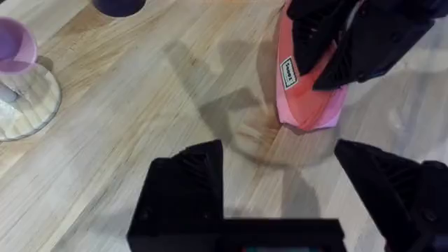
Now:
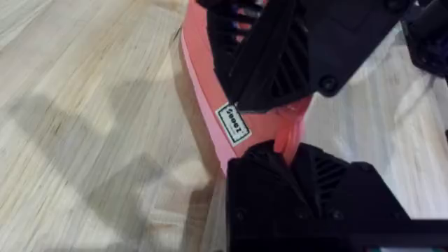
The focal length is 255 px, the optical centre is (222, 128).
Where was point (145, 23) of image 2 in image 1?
out of view
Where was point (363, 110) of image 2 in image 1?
[435, 98]
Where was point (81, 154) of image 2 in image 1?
[205, 80]
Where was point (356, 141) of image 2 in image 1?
[416, 121]
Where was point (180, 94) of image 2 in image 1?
[274, 54]
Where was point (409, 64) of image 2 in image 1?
out of view
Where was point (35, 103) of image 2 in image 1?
[183, 44]
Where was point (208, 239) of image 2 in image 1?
[273, 151]
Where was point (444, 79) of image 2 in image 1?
out of view
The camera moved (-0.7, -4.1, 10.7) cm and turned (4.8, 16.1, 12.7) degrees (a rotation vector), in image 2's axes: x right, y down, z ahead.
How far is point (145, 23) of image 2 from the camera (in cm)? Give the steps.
In image 1: out of view, so can't triangulate
Depth ≈ 30.8 cm
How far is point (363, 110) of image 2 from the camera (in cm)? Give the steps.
In image 1: (435, 98)
Lens distortion: small
With the camera's turn undone = (435, 98) rotated by (-4.8, -16.1, -12.7) degrees = (326, 91)
Shift in x = 326 − 363 = -37 px
Pixels from centre = 326 − 222 = 104 px
Depth = (focal length × move right − pixels from centre × move ahead) / shift = (255 × (-0.7) − 104 × 10.7) / (-37) = (-178.5 − 1112.8) / (-37) = -1291.3 / (-37) = 34.9 cm
